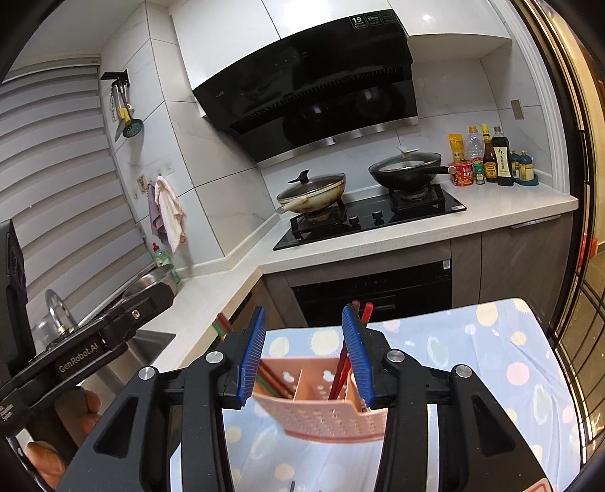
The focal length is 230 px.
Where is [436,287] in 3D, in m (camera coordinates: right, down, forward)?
(0.463, 0.115, 0.725)

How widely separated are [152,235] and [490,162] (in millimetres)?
1632

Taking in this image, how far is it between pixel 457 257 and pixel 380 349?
0.743 metres

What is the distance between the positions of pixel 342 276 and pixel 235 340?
0.727 metres

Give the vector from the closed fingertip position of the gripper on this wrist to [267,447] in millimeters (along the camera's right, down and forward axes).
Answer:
(-60, 274, 150)

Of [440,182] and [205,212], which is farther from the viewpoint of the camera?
[440,182]

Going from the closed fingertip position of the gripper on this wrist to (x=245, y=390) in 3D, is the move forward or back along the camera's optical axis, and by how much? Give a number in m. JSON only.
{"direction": "back", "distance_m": 0.060}

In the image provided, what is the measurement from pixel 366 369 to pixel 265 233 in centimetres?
114.7

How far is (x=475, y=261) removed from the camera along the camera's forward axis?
0.639 meters

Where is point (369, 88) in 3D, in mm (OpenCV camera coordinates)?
(284, -717, 801)

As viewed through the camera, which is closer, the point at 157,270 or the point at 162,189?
the point at 162,189

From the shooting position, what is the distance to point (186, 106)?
29.90 inches

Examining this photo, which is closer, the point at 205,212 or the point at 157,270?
the point at 205,212

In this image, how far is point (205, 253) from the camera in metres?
0.916

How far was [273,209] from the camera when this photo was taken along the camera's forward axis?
136.8 centimetres

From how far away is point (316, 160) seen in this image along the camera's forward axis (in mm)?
1189

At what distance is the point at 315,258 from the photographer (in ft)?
2.560

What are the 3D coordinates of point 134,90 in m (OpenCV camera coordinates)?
(-0.749, -0.726, 0.633)

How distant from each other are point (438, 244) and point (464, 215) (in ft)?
0.465

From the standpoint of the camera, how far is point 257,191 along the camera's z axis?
122.2 cm

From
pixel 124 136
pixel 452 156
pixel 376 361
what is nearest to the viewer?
pixel 376 361

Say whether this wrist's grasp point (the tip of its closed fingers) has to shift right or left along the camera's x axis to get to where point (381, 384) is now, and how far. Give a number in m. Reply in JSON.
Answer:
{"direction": "right", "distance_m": 0.025}

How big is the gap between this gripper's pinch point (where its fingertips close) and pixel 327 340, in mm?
359

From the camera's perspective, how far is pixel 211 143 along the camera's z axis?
90.9 centimetres

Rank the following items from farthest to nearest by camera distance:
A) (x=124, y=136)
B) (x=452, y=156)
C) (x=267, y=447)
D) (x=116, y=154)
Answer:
(x=452, y=156) > (x=116, y=154) > (x=124, y=136) > (x=267, y=447)

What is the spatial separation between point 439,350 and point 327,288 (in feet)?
1.723

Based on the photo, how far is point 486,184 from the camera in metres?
0.808
